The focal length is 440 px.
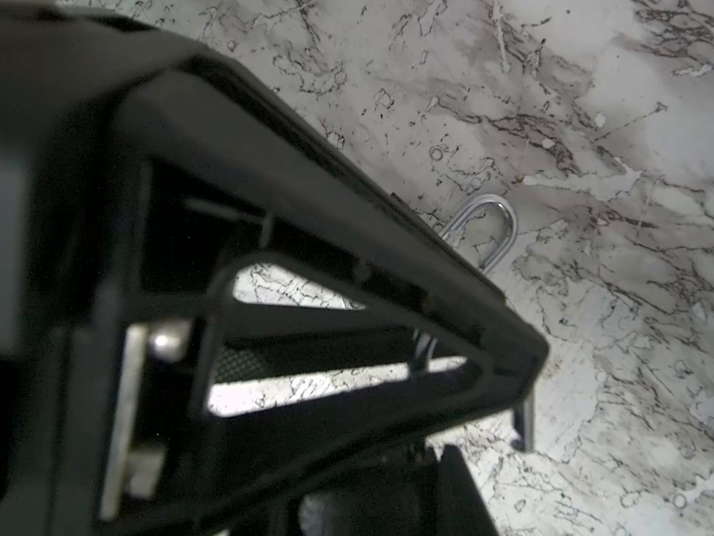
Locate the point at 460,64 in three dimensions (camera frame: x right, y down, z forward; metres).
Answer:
(0.046, -0.085, 0.186)

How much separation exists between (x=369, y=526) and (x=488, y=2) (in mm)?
192

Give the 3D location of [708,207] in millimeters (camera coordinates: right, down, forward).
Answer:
(147, -24, 177)

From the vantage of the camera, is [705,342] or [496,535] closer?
[496,535]

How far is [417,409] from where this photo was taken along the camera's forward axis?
8.5 centimetres

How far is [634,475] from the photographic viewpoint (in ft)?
0.606

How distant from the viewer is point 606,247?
182 mm

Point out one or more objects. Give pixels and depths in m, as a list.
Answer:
- open shackle [495, 231]: 0.187 m
- thin metal blade [528, 424]: 0.188 m

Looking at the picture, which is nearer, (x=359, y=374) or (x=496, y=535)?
(x=496, y=535)

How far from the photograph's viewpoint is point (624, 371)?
18.4 cm

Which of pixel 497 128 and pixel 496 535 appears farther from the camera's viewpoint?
pixel 497 128

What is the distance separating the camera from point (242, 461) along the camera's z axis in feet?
0.243

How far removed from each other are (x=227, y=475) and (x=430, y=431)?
37 millimetres

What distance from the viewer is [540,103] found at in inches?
7.20

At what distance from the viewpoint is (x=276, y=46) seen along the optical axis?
0.195m

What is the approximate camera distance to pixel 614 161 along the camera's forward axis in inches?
7.10

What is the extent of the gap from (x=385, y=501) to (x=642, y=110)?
182 millimetres

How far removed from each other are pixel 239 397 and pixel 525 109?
17.2cm
